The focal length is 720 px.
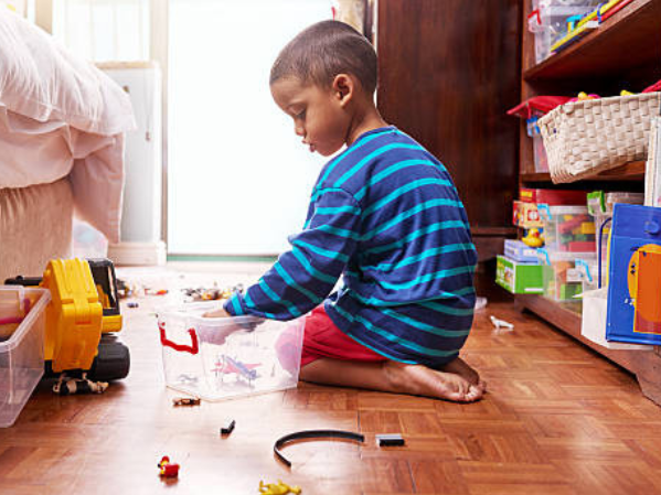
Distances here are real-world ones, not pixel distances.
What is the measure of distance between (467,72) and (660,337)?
1538 mm

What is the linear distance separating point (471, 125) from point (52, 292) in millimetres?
1680

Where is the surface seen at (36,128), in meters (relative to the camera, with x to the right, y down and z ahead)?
(-0.63, -0.26, 1.50)

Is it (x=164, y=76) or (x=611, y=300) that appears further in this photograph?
(x=164, y=76)

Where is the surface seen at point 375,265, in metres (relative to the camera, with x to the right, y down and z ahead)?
(0.08, 0.03, 1.34)

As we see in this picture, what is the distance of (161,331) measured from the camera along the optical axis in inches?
49.8

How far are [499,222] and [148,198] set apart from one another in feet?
6.57

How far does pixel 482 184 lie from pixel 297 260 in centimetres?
143

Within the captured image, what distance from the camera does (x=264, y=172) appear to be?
4.27 metres

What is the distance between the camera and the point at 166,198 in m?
4.16

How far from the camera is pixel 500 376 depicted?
56.5 inches

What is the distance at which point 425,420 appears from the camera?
112 centimetres

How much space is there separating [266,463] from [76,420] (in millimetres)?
342

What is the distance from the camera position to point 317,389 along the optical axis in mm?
1317

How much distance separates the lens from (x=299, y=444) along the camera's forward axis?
3.25ft

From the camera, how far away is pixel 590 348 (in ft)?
5.51

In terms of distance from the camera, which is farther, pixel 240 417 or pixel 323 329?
pixel 323 329

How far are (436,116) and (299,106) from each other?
1.25 m

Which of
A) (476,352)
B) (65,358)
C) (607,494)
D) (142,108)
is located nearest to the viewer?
(607,494)

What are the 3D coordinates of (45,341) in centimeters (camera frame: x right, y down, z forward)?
(-52, 17, 127)

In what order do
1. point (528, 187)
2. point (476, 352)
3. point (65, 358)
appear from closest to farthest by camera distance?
point (65, 358)
point (476, 352)
point (528, 187)

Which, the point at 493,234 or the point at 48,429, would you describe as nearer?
the point at 48,429

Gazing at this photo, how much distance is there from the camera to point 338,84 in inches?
52.7
